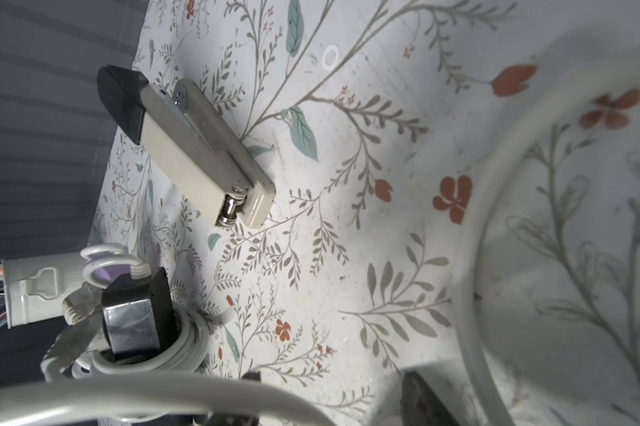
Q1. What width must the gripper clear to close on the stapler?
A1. 5.6 cm

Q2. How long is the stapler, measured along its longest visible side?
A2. 13.9 cm

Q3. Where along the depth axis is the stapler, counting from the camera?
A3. 17.1 cm

